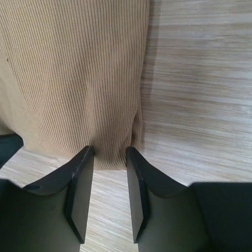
I need to move sideways to line up with the cloth at x=65, y=68, and the move is 2.7 centimetres left.
Only counting the approach direction, the cloth at x=65, y=68 is forward of the fingertip plane by 2.8 centimetres.
